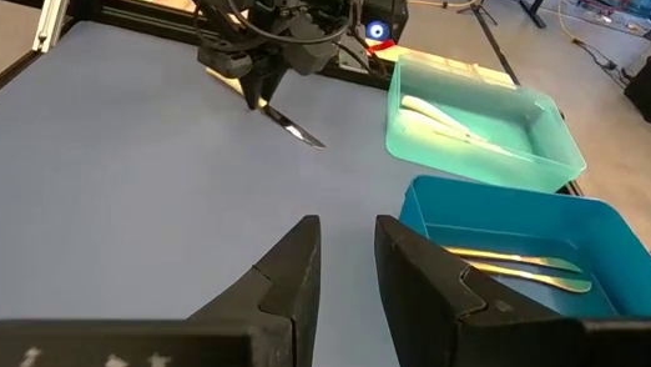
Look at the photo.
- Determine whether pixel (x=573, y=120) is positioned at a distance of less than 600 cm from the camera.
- Yes
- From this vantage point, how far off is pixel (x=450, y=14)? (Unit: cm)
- Approximately 371.1 cm.
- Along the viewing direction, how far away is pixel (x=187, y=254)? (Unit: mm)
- About 362 mm.
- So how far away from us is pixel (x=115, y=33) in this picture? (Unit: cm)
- Maybe 58.6 cm.
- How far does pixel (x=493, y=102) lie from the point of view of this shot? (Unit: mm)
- 654 mm, roughly.
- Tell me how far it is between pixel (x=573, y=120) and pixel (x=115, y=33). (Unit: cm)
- It's about 292.0 cm.
